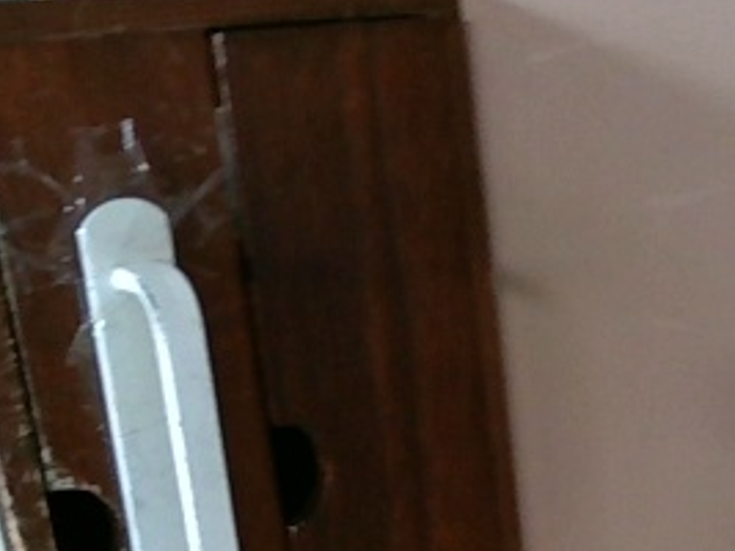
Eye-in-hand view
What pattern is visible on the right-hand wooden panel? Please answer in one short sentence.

The panel shows faint streaks of wood grain running roughly vertically.

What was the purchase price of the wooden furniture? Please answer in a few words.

Cannot be determined from the photo.

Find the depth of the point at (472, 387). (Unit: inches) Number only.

17.9

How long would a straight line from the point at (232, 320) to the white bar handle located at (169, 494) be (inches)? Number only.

2.5

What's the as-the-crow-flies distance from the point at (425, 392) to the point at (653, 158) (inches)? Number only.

5.5

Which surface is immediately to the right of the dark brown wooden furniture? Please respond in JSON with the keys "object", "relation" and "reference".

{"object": "pale wall", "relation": "right of", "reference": "dark brown wooden furniture"}

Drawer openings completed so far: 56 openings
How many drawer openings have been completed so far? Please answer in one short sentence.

So far, 56 drawer openings have been completed.

